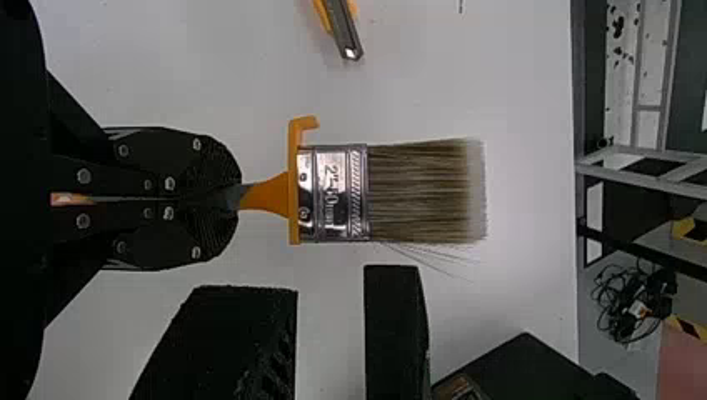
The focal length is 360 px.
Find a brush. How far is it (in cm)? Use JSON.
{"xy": [394, 194], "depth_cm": 17.9}
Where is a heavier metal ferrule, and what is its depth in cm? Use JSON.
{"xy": [332, 165], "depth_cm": 18.1}
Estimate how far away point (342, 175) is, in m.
0.180
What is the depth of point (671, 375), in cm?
244.8
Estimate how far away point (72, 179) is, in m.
0.099
